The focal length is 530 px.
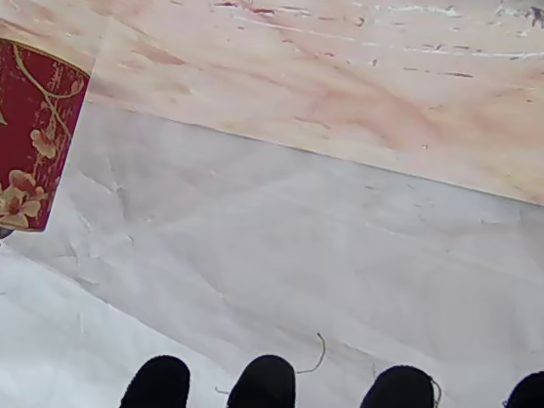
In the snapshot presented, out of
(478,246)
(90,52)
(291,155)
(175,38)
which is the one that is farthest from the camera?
(291,155)

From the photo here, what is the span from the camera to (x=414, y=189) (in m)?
0.521

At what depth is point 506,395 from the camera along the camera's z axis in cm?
44.6

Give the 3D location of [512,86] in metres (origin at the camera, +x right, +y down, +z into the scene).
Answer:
(0.107, -0.052, 0.264)

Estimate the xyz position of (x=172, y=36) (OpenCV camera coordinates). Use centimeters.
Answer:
(-6.4, -10.3, 34.1)

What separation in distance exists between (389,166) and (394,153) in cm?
5.7

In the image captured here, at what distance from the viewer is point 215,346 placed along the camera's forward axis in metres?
0.537

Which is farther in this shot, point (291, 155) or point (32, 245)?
point (32, 245)

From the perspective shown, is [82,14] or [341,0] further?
[82,14]

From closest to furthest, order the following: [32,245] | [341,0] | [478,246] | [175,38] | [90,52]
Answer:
[341,0] → [175,38] → [90,52] → [478,246] → [32,245]

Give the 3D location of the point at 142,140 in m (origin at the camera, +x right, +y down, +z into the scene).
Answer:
(-0.159, -0.077, 0.645)

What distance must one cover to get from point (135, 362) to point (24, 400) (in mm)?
174

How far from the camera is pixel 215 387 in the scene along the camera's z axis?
1.719ft

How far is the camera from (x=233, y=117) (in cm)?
51.1

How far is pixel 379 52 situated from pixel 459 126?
99mm

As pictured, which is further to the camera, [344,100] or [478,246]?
[478,246]

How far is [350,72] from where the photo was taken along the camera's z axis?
31.0cm

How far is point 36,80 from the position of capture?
0.480 metres

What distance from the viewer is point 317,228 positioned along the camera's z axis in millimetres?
540

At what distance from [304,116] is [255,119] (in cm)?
7.4

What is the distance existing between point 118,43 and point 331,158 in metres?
0.245

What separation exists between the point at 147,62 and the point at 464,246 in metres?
0.312

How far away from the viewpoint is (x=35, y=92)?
48.0 cm
